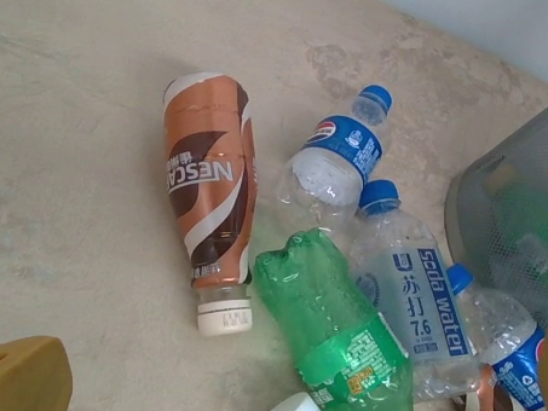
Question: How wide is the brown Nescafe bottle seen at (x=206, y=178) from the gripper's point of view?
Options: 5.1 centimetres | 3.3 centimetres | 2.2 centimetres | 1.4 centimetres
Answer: 5.1 centimetres

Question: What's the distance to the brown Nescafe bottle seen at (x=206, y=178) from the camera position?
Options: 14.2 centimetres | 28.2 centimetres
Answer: 28.2 centimetres

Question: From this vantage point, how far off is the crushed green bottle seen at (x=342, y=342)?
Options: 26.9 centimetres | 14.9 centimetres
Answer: 26.9 centimetres

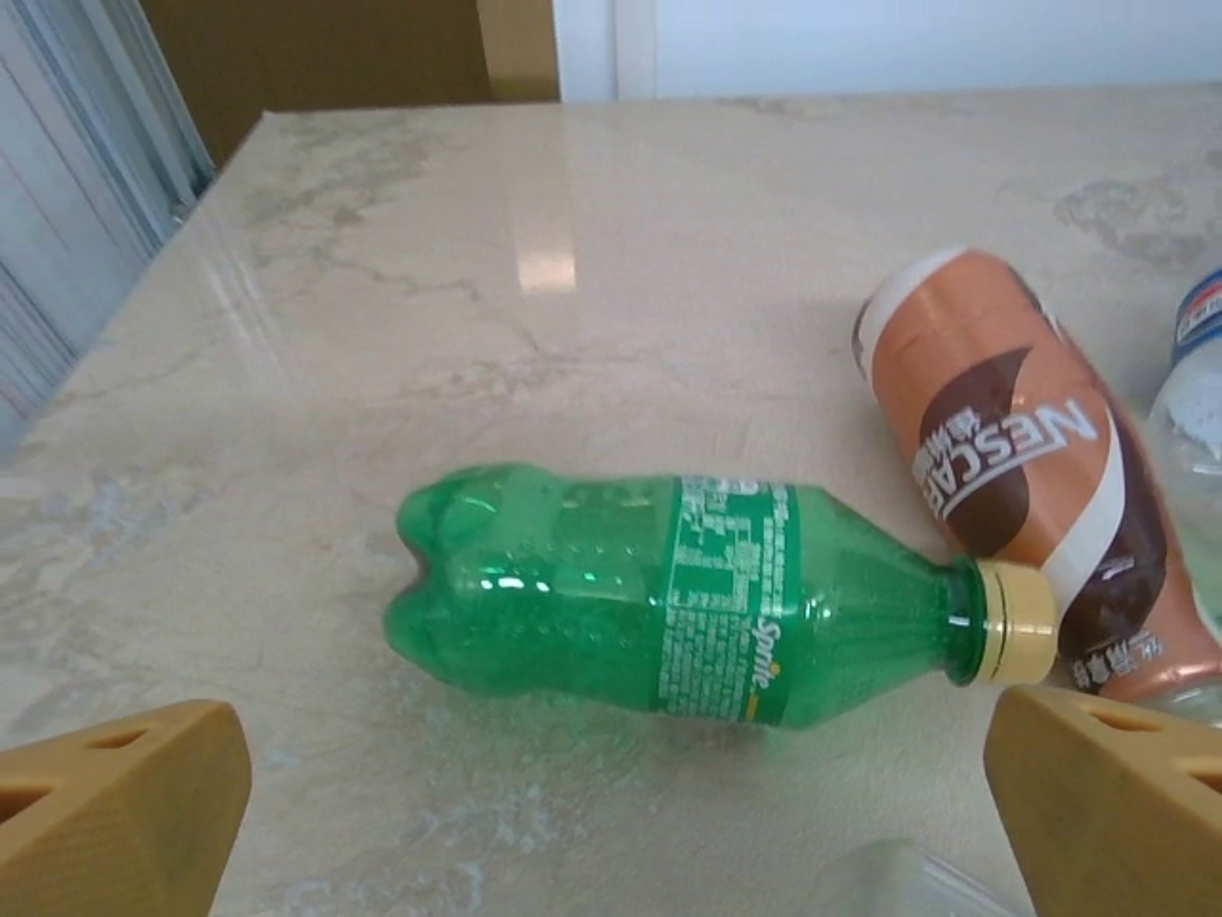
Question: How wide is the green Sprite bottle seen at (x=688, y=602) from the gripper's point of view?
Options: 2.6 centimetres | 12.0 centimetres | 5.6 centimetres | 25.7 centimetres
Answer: 5.6 centimetres

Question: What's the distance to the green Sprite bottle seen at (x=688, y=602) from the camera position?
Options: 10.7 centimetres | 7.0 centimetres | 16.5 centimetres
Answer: 16.5 centimetres

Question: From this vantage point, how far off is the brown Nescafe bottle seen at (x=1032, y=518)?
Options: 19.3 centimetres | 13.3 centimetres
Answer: 19.3 centimetres

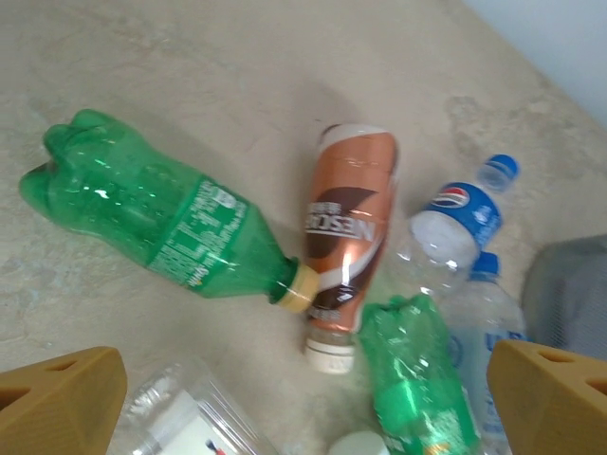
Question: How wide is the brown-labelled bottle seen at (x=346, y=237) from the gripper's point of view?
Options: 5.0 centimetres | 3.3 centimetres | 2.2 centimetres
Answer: 5.0 centimetres

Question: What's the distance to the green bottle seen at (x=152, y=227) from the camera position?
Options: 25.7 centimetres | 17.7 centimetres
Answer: 17.7 centimetres

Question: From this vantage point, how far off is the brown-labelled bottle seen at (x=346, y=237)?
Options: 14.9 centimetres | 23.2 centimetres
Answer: 23.2 centimetres

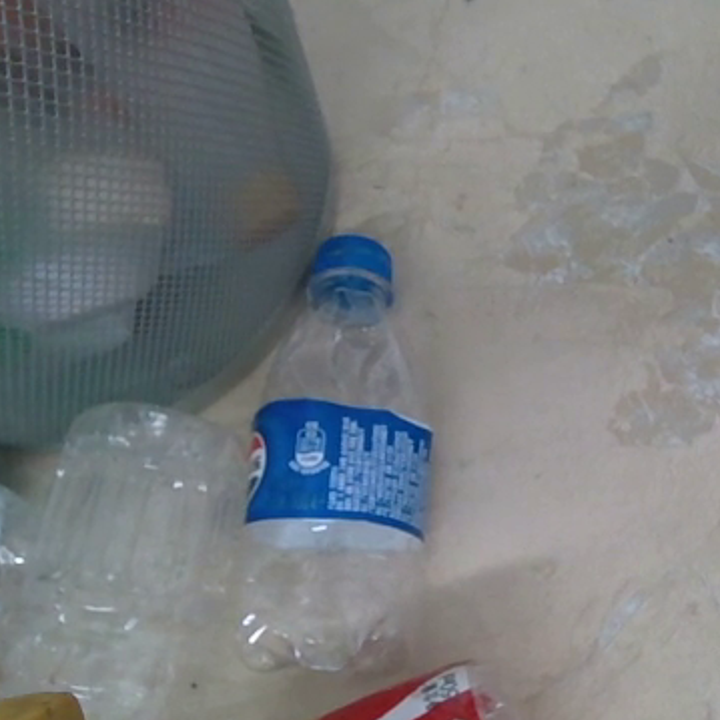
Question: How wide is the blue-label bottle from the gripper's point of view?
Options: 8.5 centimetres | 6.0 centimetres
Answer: 6.0 centimetres

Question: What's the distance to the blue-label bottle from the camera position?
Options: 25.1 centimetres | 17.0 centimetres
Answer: 25.1 centimetres

